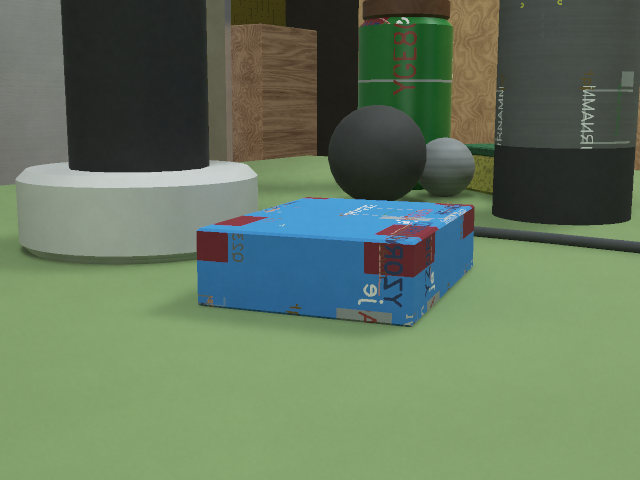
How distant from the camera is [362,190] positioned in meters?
0.497

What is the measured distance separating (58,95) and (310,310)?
2.302 feet

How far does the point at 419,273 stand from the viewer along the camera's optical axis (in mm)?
240

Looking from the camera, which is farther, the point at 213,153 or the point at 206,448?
the point at 213,153

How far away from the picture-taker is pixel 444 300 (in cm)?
26.9

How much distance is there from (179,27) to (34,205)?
9.4cm

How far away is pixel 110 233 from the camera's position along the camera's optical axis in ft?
1.053

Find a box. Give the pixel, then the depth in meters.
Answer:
[337,259], 0.241 meters

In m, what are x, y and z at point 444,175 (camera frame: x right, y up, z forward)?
(0.081, 0.042, 0.536)

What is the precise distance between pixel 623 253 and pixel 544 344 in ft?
0.494

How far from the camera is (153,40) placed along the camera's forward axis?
333mm

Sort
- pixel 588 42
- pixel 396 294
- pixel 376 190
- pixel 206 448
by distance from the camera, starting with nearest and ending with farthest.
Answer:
pixel 206 448 < pixel 396 294 < pixel 588 42 < pixel 376 190

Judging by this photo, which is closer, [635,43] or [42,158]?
[635,43]

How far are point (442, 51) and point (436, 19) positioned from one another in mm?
23

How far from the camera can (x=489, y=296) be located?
10.81 inches

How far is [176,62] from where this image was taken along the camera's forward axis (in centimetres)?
34.0

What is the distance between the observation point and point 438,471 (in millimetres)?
145

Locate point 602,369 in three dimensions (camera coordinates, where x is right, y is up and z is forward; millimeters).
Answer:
(69, -32, 200)
